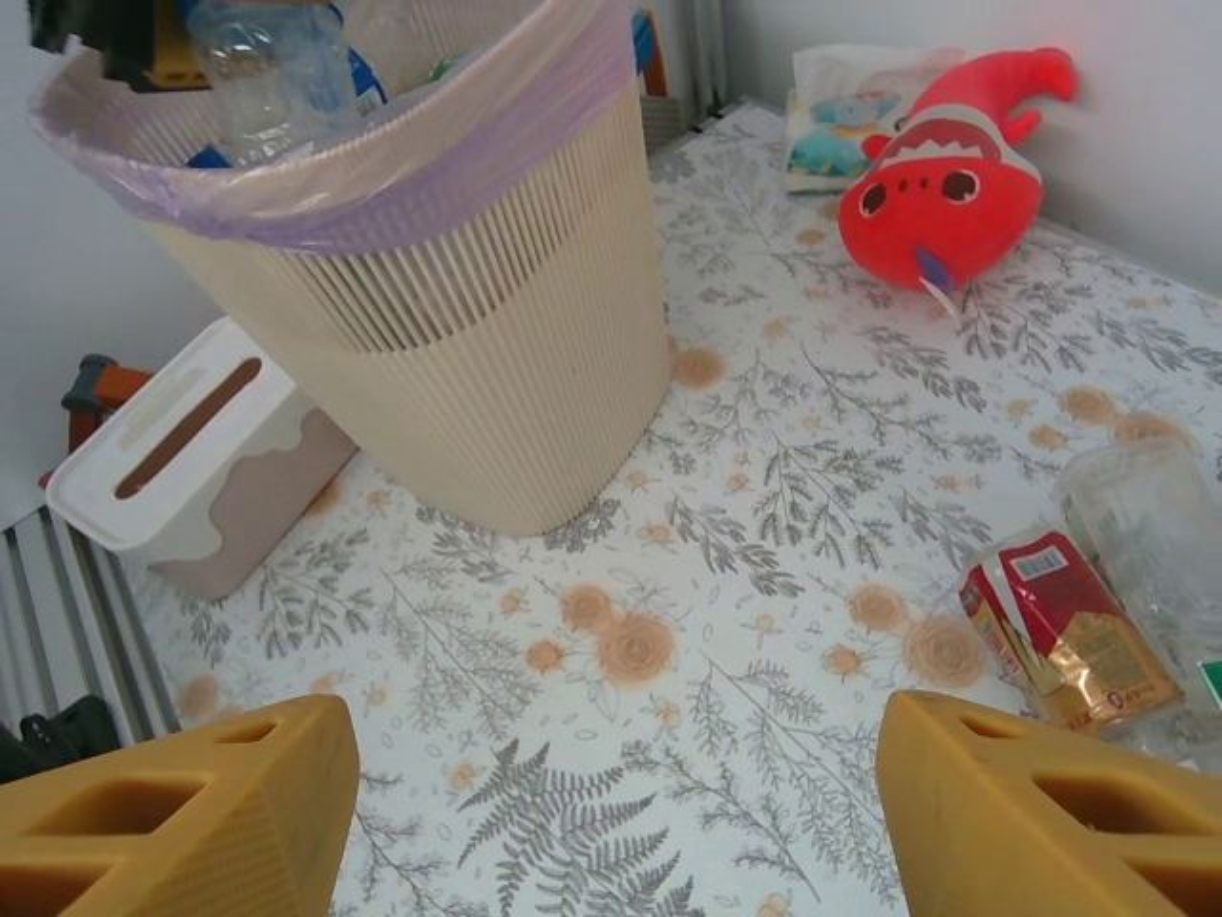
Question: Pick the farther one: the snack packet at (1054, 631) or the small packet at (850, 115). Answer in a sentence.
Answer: The small packet sits farther back.

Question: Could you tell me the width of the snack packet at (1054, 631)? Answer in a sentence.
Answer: My estimate is 0.061 meters.

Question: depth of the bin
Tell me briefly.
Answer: Close to 0.323 meters.

